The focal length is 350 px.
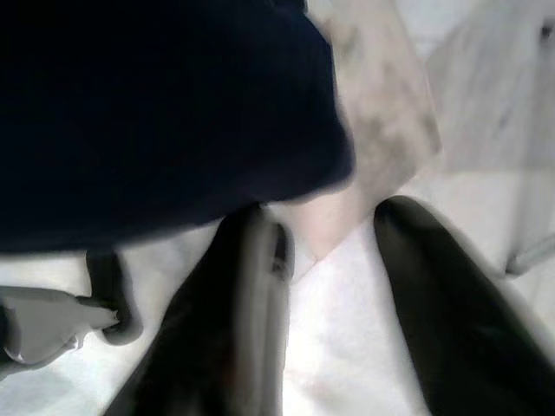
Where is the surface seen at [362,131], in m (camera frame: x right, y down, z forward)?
(0.148, -0.131, 0.621)

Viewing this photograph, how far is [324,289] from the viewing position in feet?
2.093

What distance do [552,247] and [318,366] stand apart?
1.475ft

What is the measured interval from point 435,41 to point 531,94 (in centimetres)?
19.0

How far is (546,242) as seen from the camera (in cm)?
59.8

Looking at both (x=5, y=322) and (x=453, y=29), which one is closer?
(x=5, y=322)

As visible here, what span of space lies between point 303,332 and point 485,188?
41.5 cm

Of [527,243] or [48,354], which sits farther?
[527,243]

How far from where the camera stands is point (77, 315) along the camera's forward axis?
461mm

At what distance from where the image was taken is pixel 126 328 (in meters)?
0.580

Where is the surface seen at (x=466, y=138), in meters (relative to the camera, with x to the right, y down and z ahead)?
(0.330, -0.118, 0.613)

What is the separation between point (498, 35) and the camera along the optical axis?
1.970ft

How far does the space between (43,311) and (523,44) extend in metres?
0.819

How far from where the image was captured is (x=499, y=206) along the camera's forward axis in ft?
2.022

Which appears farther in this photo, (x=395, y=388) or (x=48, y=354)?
(x=395, y=388)

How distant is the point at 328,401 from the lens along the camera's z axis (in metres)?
0.651

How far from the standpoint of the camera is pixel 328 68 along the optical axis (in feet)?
0.331

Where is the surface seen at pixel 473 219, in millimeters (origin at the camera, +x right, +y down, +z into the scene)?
(345, 25, 620)

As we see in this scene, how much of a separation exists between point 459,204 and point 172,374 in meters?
0.652

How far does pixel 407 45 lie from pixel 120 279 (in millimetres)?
643

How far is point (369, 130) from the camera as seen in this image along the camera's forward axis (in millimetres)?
620
